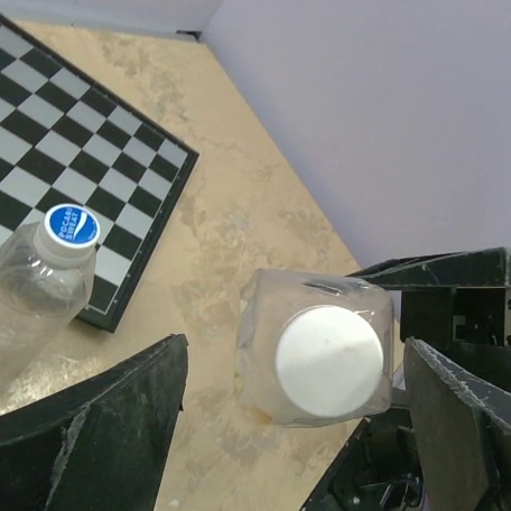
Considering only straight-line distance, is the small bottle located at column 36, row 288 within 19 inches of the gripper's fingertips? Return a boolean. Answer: True
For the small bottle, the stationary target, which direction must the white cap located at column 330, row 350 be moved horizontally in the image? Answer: Left
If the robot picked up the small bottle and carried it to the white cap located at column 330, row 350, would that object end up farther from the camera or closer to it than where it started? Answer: Closer
